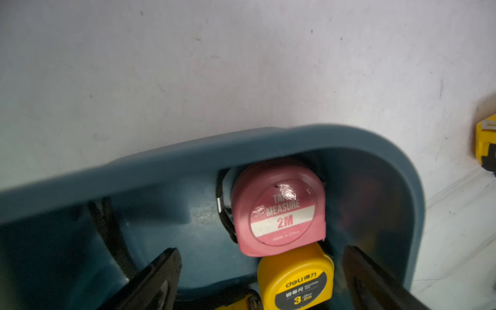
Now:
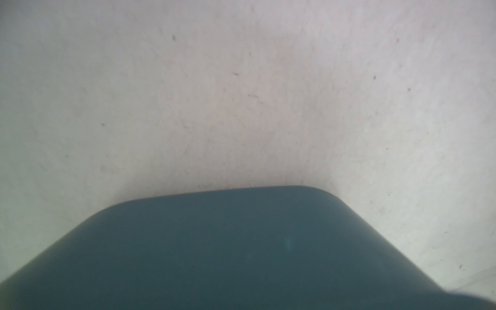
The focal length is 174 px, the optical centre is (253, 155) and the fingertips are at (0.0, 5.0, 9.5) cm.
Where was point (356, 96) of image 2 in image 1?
[300, 48]
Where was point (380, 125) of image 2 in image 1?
[324, 72]
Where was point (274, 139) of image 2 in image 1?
[239, 93]
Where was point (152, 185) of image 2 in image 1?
[141, 147]
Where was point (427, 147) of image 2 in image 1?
[366, 86]
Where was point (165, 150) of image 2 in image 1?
[148, 113]
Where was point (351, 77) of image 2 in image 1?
[292, 33]
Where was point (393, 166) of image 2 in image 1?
[342, 106]
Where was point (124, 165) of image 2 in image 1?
[113, 132]
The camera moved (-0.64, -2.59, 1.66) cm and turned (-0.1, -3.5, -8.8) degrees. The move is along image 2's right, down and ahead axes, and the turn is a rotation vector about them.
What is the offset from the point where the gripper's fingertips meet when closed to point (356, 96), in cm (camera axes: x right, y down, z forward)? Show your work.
In image 1: (300, 48)
Lens distortion: small, but non-square pixels can throw off triangulation
Estimated depth ≈ 7.9 cm
Right of the camera ≈ 4.7 cm
Down from the camera ≈ -2.5 cm
Offset = (right, down, depth) - fingertips = (4.7, -2.5, 7.9) - (0.0, 5.0, 9.5) = (4.7, -7.5, -1.6) cm
Is that point where the fingertips would close? no
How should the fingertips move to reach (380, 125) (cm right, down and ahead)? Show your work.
In image 1: (324, 72)
Lens distortion: small, but non-square pixels can throw off triangulation
Estimated depth ≈ 8.6 cm
Right of the camera = (x - centre x) · depth / focal length = (380 - 253) · 8.6 / 174 = 6.3 cm
Down from the camera = (y - centre y) · depth / focal length = (125 - 155) · 8.6 / 174 = -1.5 cm
Offset = (right, down, depth) - fingertips = (6.3, -1.5, 8.6) - (0.0, 5.0, 9.5) = (6.3, -6.5, -0.9) cm
Is that point where the fingertips would close? no
